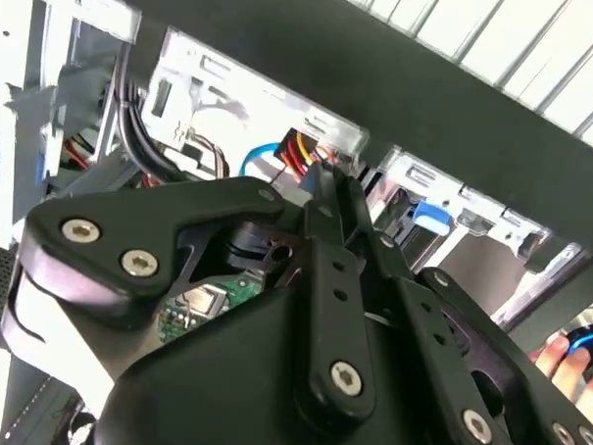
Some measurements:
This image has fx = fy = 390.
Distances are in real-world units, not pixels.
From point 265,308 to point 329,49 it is 3.7 inches.
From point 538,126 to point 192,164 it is 10.7 inches.
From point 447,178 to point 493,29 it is 7.6 inches.
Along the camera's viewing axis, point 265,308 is 3.2 inches out.
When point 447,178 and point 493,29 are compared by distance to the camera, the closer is point 447,178.
